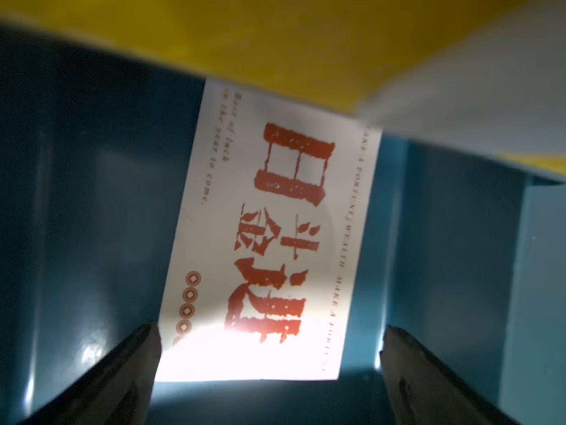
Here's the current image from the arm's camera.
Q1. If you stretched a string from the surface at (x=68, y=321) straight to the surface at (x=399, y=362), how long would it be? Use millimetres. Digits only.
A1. 128

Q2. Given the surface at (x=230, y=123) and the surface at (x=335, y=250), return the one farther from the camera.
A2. surface at (x=335, y=250)

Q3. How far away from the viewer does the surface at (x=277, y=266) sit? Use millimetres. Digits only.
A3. 121

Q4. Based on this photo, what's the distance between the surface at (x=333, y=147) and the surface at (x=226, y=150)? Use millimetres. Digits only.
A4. 57

